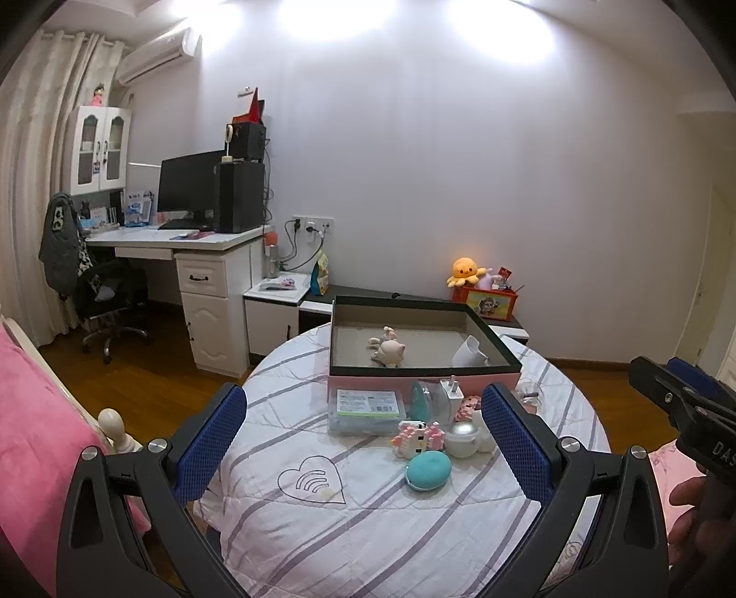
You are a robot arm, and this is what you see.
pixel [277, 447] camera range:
267 millimetres
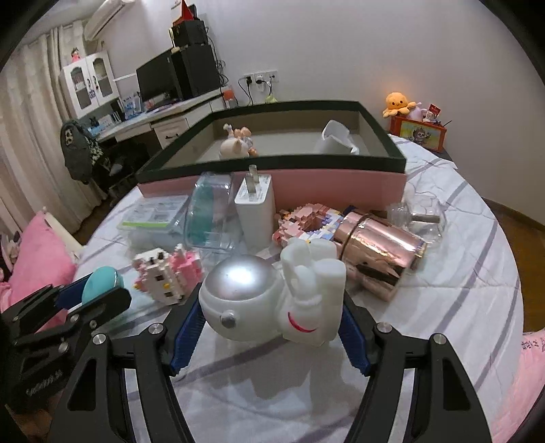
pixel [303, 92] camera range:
1109 millimetres
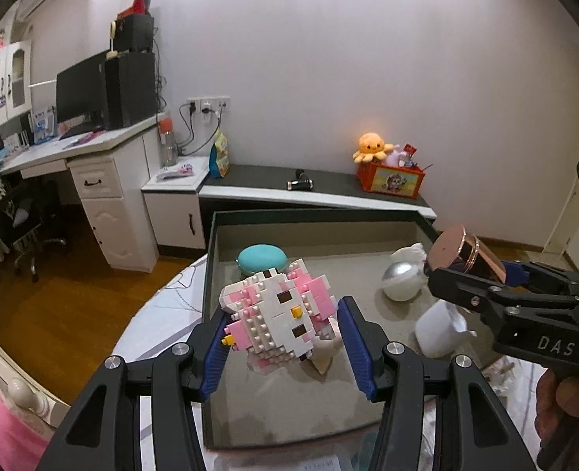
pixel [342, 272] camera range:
279 millimetres
